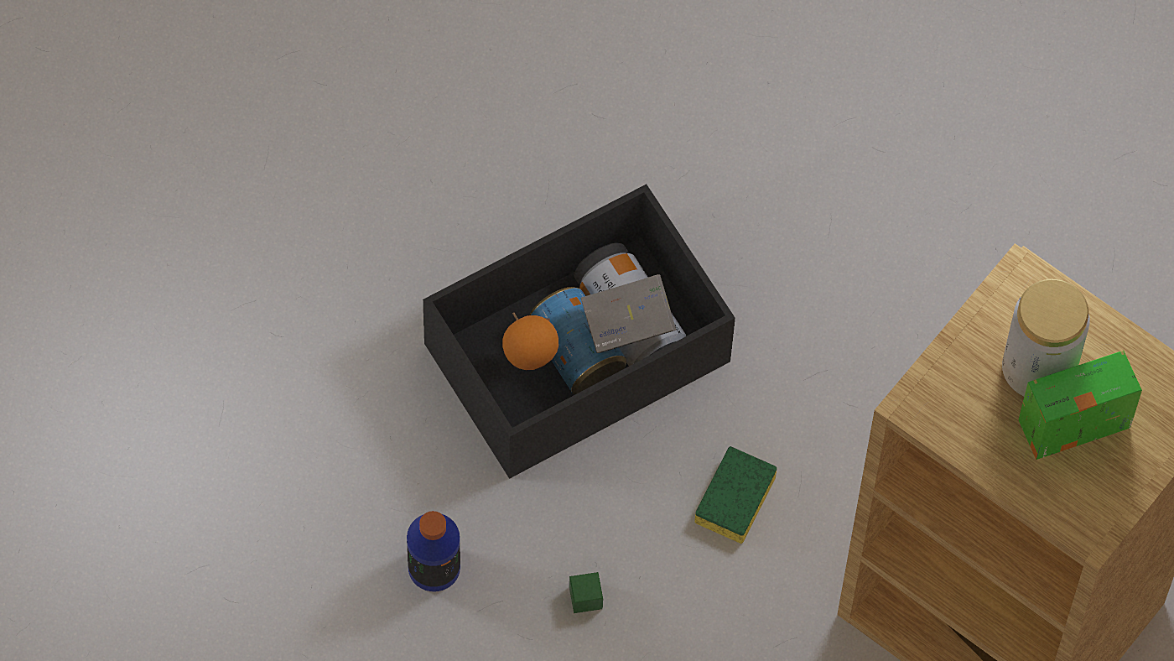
How far from the camera would you say the box at (1079, 404) is, in feet? Digits only. 15.1
Okay, the jar at (1045, 332) versus point (347, 136): which one's closer to the camera? jar at (1045, 332)
Range to the can at (577, 341), in feet? Digits only. 17.3
